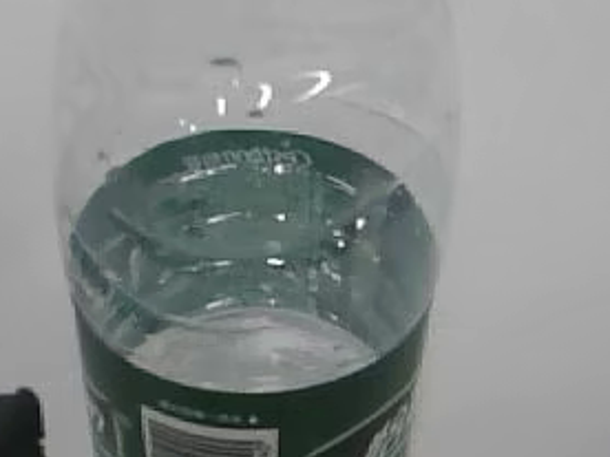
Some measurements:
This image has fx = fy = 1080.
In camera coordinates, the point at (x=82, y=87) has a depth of 33.2 centimetres.
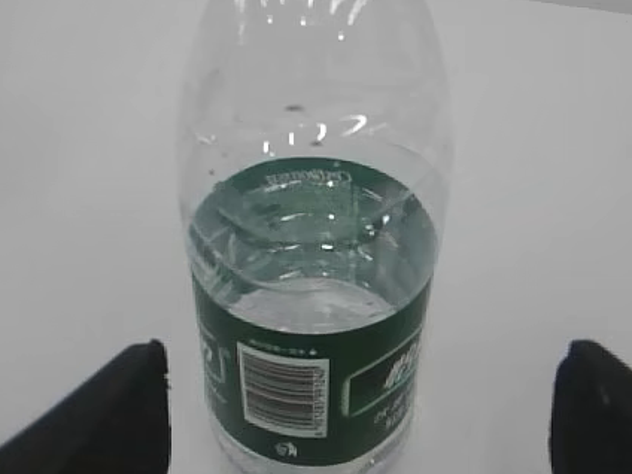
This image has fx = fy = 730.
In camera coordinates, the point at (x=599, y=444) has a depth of 9.9 centimetres.
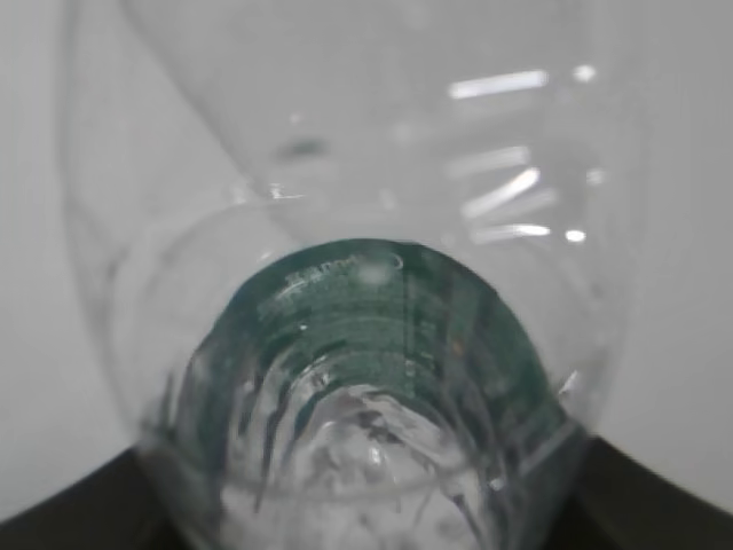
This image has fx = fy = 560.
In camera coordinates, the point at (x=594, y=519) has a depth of 6.4 centimetres.
